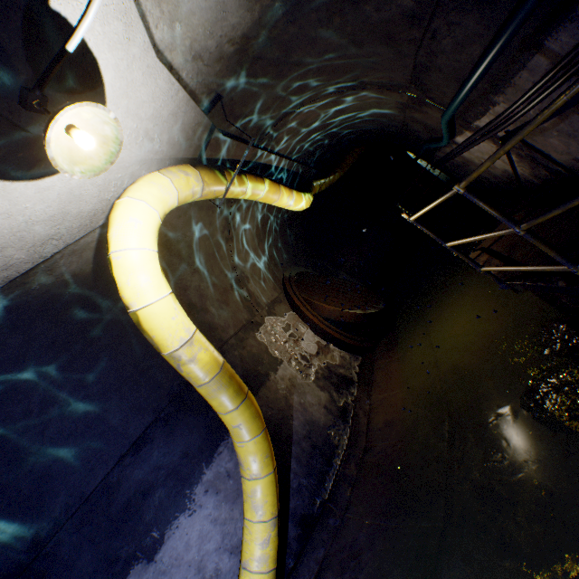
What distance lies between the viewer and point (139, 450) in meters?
3.67

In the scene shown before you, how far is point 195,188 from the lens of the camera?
340 centimetres

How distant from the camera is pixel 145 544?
136 inches

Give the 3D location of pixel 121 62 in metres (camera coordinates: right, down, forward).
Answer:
(-1.25, -1.68, 2.15)

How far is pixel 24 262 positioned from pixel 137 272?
977mm

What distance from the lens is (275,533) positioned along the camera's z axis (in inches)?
129

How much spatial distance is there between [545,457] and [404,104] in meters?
4.82

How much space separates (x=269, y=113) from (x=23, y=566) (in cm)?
621

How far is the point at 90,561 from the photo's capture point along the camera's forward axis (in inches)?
130

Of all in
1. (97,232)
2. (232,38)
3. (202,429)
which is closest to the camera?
(232,38)

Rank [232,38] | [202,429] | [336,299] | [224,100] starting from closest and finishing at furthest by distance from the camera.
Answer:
[232,38], [224,100], [202,429], [336,299]

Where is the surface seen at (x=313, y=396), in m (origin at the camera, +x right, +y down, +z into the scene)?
(0.42, 1.86, 5.01)

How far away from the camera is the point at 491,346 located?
171 inches

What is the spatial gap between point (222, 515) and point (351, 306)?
5012 mm

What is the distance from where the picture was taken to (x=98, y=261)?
3271 mm

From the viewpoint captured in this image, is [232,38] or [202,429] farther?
[202,429]

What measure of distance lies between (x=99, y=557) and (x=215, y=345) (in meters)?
2.73

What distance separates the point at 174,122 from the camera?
2.92 metres

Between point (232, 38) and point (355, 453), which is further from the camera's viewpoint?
point (355, 453)

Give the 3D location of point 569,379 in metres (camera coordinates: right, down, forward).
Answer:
(2.67, 0.86, 2.76)

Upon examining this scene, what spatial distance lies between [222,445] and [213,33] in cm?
463

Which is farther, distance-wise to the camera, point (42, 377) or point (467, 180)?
point (42, 377)

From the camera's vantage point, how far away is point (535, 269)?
2.38 metres
